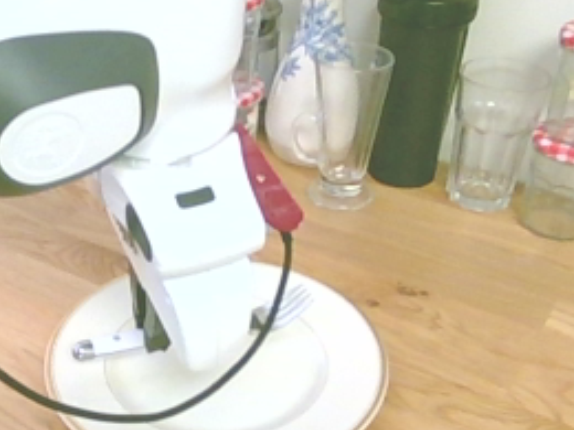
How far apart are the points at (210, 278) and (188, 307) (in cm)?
2.0
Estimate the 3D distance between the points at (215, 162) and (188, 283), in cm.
6.7
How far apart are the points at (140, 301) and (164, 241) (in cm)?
16.1
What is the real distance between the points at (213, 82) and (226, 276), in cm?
10.3
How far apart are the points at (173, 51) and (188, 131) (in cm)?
5.2
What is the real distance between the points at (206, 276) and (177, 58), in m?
0.118
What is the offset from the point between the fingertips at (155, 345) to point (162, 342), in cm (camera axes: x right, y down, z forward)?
0.5, -0.2, -1.5
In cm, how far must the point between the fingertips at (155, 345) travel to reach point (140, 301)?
5.5
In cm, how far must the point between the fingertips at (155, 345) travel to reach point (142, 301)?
6.0
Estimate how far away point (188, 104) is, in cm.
43.5
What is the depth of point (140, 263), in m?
0.543
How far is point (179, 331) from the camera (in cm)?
48.2
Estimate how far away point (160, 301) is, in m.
0.518
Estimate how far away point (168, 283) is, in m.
0.466
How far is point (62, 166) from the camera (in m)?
0.393
